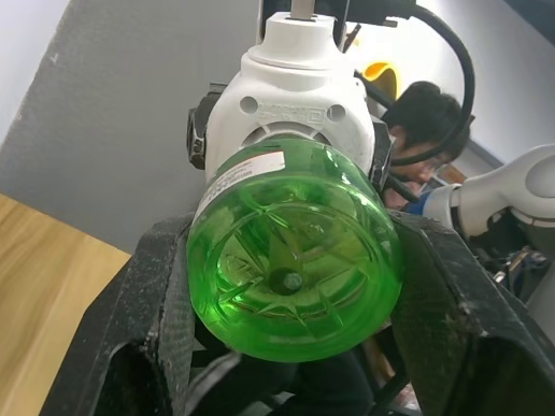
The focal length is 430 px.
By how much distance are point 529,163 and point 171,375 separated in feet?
0.99

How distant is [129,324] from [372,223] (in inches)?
1.83

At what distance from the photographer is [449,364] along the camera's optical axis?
0.07m

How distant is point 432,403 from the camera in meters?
0.07

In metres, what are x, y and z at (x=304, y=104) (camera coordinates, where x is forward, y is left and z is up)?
(0.137, -0.008, 0.034)

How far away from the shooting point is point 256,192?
8.2cm

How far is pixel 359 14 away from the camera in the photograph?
0.17 meters

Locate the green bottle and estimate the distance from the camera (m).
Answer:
[293,252], 0.086 m

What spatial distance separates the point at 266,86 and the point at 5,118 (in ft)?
2.23

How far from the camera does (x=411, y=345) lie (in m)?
0.08

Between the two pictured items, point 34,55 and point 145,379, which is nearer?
point 145,379

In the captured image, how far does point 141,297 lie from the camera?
6.5cm

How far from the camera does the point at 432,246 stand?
0.252 ft

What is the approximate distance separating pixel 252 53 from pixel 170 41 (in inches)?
23.70

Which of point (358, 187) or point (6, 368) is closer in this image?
point (358, 187)

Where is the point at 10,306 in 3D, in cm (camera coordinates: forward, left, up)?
(41.1, 26.9, -10.0)

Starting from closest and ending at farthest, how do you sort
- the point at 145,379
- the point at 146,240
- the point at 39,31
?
the point at 145,379 < the point at 146,240 < the point at 39,31

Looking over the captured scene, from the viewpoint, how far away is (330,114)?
0.456 feet
